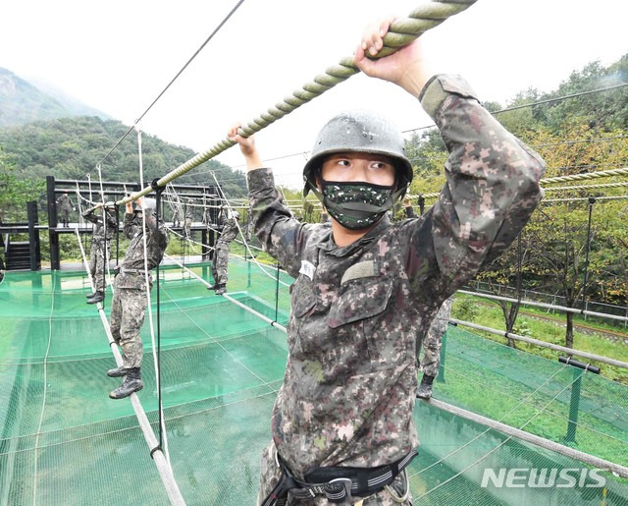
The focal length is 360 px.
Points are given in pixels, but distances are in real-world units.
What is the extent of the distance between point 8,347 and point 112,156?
878 inches

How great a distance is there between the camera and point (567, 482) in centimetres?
239

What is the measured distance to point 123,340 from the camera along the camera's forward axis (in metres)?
3.40

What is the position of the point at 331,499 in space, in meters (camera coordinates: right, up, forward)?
(0.04, -0.60, 0.89)

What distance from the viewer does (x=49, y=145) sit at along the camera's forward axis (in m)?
31.8

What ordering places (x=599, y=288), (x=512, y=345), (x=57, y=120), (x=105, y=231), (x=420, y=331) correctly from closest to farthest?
(x=420, y=331)
(x=105, y=231)
(x=512, y=345)
(x=599, y=288)
(x=57, y=120)

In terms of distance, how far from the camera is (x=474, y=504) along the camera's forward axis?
2.27m

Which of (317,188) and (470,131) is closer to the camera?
(470,131)

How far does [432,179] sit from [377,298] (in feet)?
37.9

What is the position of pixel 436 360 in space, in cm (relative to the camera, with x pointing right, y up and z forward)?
(110, -96, 328)

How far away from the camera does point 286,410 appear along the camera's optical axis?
102 centimetres

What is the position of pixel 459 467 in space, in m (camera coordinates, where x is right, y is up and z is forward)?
(1.02, -1.50, 2.56)

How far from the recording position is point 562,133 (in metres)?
9.03

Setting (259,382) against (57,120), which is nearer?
(259,382)

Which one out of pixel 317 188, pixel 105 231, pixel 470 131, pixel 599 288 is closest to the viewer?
pixel 470 131

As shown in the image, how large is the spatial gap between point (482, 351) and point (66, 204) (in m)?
10.2

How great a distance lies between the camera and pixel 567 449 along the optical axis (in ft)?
7.15

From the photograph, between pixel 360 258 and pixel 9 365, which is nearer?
pixel 360 258

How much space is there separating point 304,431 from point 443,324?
2680mm

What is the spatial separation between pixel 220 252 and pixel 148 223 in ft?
11.6

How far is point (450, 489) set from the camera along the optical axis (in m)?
2.37

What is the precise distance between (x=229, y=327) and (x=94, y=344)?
177 centimetres

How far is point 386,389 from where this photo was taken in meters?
0.89
